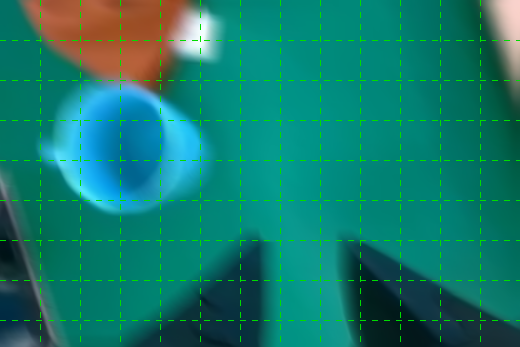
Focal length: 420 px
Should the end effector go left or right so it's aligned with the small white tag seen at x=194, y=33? left
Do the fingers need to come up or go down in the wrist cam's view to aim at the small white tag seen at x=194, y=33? up
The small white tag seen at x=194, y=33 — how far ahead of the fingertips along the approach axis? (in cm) 31.8
